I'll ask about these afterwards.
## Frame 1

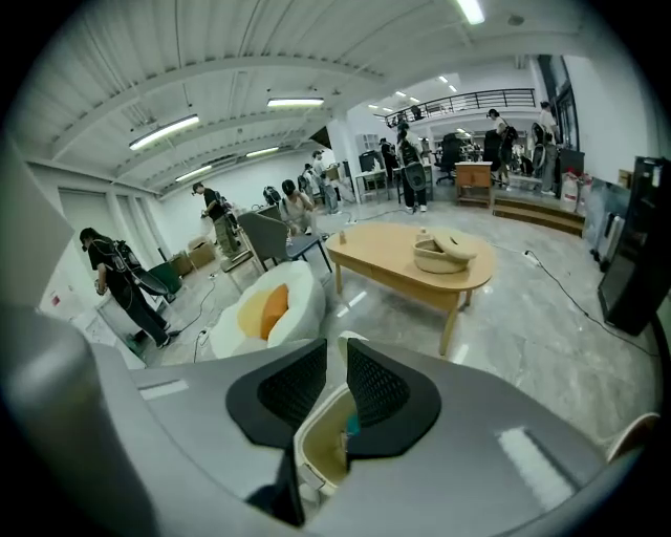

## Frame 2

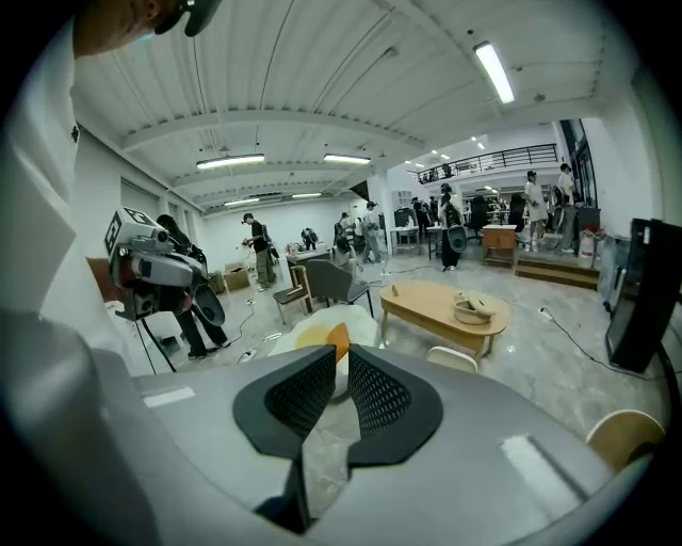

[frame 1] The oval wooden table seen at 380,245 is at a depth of 2.8 ft.
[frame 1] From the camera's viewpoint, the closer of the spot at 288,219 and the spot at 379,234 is the spot at 379,234.
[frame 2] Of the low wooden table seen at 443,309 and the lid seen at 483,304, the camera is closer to the lid.
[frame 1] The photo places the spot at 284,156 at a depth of 15.7 ft.
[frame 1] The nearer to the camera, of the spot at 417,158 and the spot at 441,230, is the spot at 441,230.
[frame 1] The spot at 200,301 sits 5.7 ft from the camera.
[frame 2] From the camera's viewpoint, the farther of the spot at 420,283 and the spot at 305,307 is the spot at 305,307.
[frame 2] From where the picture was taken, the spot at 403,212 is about 14.5 ft away.
